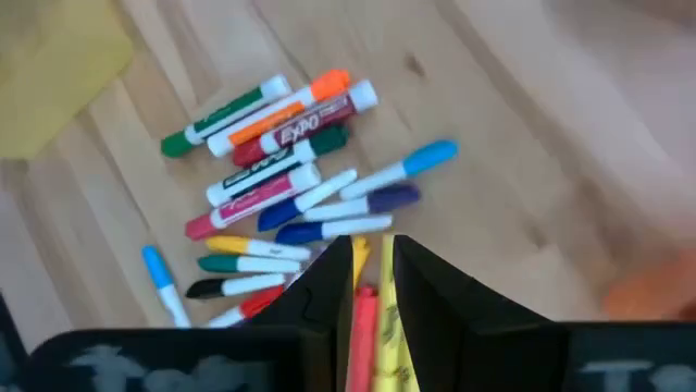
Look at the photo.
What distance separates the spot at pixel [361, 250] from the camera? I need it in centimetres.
26.4 cm

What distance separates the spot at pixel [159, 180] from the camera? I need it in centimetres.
32.0 cm

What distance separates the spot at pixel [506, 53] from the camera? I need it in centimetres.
24.7 cm

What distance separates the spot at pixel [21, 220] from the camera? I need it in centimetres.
36.3 cm

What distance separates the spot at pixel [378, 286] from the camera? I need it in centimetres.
26.4 cm

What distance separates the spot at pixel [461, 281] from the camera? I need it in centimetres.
7.4 cm

